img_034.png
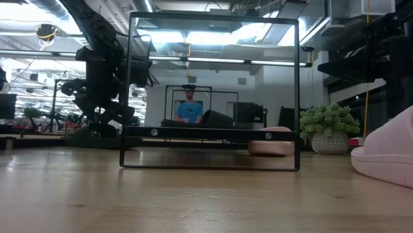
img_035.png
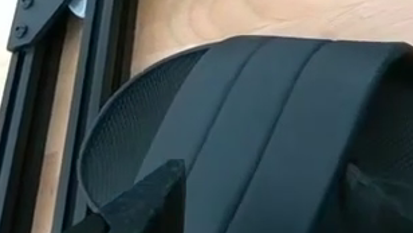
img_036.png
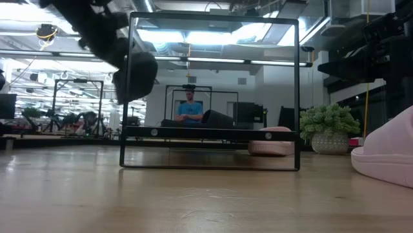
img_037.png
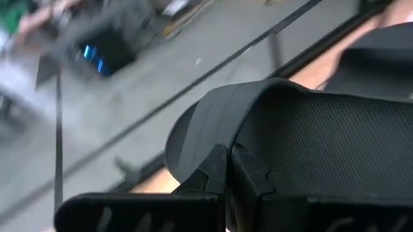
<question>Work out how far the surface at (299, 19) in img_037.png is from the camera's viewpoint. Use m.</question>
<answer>2.123</answer>
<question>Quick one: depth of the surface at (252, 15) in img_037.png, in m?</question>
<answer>2.471</answer>
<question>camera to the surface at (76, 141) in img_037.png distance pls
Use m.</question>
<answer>2.068</answer>
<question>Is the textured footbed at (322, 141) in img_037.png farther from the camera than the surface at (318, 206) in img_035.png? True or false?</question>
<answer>True</answer>
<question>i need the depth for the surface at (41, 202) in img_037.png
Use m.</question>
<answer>1.690</answer>
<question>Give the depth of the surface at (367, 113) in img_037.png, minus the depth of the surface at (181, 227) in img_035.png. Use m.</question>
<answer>0.051</answer>
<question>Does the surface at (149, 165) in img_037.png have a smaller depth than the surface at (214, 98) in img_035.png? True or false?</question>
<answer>False</answer>
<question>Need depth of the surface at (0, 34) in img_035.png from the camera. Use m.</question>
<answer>0.327</answer>
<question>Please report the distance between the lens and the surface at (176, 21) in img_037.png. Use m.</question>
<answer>3.092</answer>
